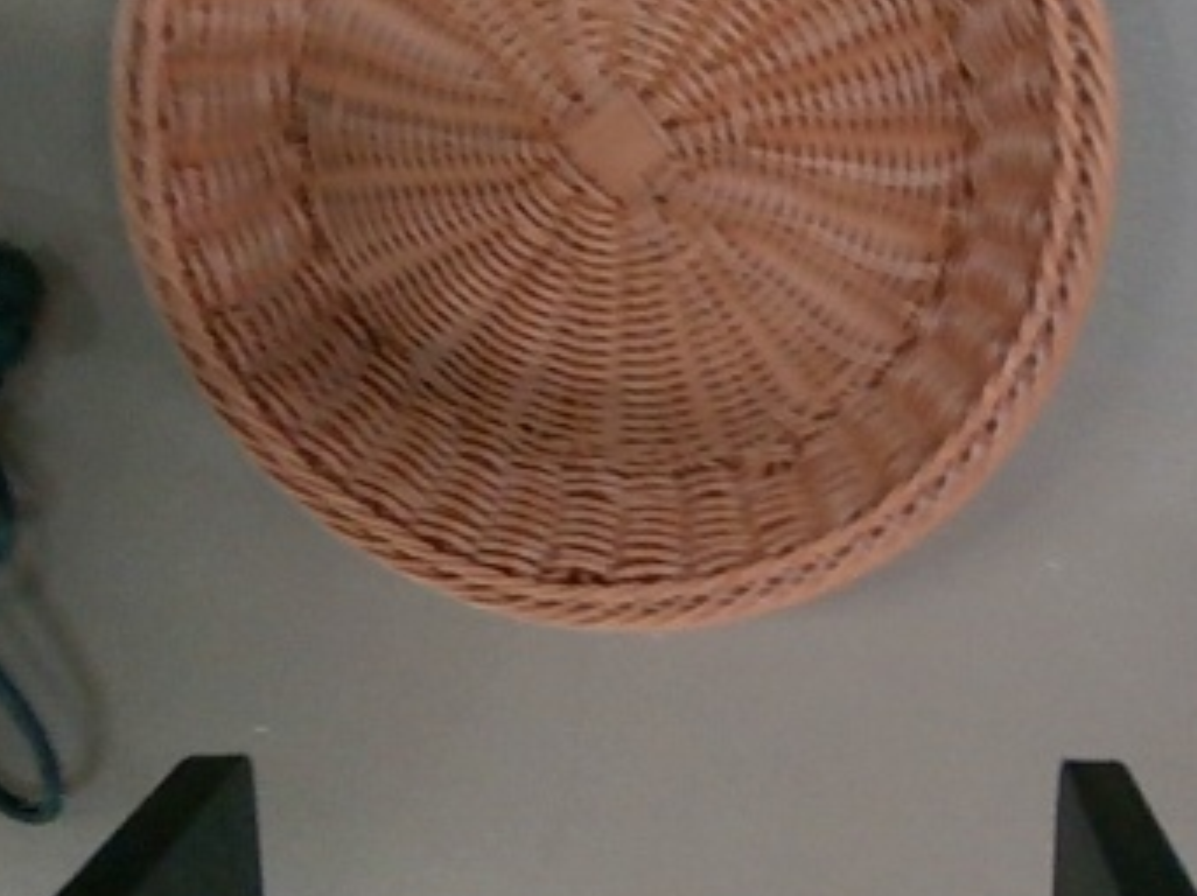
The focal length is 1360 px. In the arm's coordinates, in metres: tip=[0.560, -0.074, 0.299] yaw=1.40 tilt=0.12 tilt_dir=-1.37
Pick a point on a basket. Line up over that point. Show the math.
Basket: pixel (614, 117)
Where the gripper would land: (824, 326)
Error right in the picture ≈ -0.065 m
Error up in the picture ≈ 0.066 m
Picture right, in the arm's axes = (cos(yaw), sin(yaw)) = (cos(1.40), sin(1.40)) = (0.170, 0.985)
Picture up, in the arm's axes = (-sin(yaw), cos(yaw)) = (-0.985, 0.170)
Move = error right × picture right + error up × picture up = -0.065 × (0.170, 0.985) + 0.066 × (-0.985, 0.170) = (-0.076, -0.053) m
New position = tip + move = (0.560, -0.074) + (-0.076, -0.053) = (0.484, -0.127) m
Length of the move = √((-0.076)² + (-0.053)²) = 0.093 m
Lined up already (within 0.02 m)? 0.093 ≥ 0.02, so no
